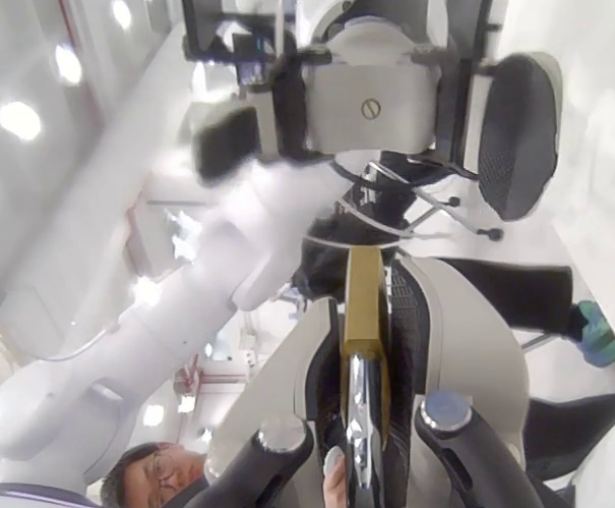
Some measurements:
The depth of the padlock seen at <365, 302> is 110 millimetres.
Of the two, point <341, 363> and point <538, 275>, the one nearest the camera is point <341, 363>.
The distance between the lens and point <592, 457> is 709 millimetres.
Ranking point <593, 402> and point <506, 40> by depth, the farther comes out as point <593, 402>.
The padlock seen at <365, 302> and point <538, 275> sit about 1061 millimetres from each other.
The camera is separated from point <437, 275> by 113 millimetres.
